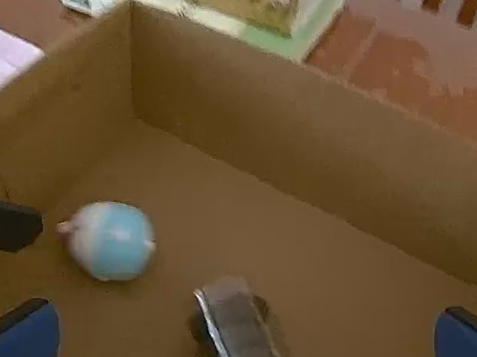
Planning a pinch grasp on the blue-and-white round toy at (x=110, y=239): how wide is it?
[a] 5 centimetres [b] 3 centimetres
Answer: [a] 5 centimetres
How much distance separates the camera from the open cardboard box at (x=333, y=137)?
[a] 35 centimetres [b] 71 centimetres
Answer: [a] 35 centimetres
